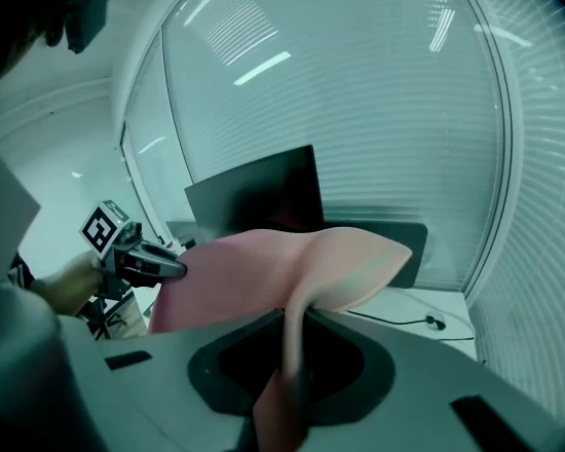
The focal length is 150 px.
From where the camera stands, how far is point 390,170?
1.062ft

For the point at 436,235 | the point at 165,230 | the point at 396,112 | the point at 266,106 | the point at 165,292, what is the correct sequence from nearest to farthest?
1. the point at 165,292
2. the point at 396,112
3. the point at 436,235
4. the point at 266,106
5. the point at 165,230

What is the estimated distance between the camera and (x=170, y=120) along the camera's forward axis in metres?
0.71

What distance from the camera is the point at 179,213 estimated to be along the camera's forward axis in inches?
46.18

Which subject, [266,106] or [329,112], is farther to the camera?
[266,106]

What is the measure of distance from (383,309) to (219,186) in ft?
1.98

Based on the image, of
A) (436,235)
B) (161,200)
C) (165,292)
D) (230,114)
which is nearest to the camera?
(165,292)

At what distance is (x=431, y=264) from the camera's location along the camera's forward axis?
33.8 cm

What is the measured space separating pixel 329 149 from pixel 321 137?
4.0 centimetres

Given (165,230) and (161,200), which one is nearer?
(161,200)

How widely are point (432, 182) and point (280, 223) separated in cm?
38.4

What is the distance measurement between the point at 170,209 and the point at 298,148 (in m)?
1.47

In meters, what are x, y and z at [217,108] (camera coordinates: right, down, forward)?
(-0.259, -0.463, 0.513)

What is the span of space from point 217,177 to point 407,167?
1.654 ft

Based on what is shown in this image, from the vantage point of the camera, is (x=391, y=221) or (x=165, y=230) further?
(x=165, y=230)

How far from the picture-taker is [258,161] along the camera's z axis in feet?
1.04

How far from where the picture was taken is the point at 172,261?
24.0cm

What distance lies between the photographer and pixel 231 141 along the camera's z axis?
1.805 ft

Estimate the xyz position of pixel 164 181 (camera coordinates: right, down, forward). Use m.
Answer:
(-0.970, -0.377, 1.104)

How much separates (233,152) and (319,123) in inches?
13.87

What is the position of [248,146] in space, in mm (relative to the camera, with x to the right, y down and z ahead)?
(-124, -285, 522)

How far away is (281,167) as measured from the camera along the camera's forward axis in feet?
0.95

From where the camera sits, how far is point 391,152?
305mm
